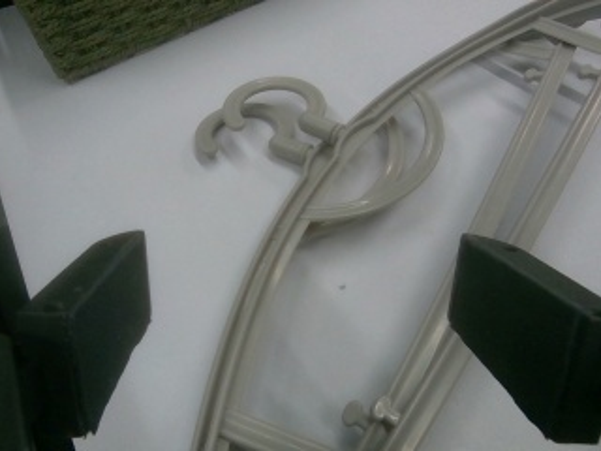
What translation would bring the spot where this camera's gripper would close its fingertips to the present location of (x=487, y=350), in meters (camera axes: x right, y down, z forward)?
(0.041, 0.020, -0.023)

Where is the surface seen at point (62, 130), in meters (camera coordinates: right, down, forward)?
(-0.174, -0.070, 0.283)

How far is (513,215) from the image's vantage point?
22.9 centimetres

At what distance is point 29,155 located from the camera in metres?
0.27

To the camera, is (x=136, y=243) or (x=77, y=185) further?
(x=77, y=185)

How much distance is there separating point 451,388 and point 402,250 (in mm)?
73

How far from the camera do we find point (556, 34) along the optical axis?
0.28 meters

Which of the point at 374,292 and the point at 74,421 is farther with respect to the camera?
the point at 374,292

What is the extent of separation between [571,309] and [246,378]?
0.441 feet

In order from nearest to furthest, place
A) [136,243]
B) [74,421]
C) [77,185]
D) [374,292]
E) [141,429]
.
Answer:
[74,421], [136,243], [141,429], [374,292], [77,185]

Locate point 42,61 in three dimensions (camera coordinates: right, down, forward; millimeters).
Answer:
(-225, -144, 335)

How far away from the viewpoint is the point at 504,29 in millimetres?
284

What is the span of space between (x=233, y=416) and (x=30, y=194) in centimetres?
19.7

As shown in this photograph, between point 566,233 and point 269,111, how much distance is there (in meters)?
0.19

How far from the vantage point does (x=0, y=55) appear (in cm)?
34.3

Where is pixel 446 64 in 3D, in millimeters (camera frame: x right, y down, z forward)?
(94, -104, 274)

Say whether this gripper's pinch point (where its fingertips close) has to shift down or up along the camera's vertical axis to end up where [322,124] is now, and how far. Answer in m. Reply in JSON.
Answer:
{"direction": "up", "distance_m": 0.066}

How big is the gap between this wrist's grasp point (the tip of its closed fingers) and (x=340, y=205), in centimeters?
11.0

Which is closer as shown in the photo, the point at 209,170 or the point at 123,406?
the point at 123,406

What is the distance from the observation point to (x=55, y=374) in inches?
2.39

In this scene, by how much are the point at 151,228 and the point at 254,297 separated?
81mm

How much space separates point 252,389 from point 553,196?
176mm

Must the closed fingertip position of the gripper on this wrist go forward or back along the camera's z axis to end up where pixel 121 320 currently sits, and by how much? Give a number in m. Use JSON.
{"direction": "back", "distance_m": 0.035}

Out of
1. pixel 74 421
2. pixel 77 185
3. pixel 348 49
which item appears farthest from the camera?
pixel 348 49

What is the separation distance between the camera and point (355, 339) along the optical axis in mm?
191

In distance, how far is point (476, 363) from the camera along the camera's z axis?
0.18 meters

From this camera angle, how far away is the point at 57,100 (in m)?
0.30
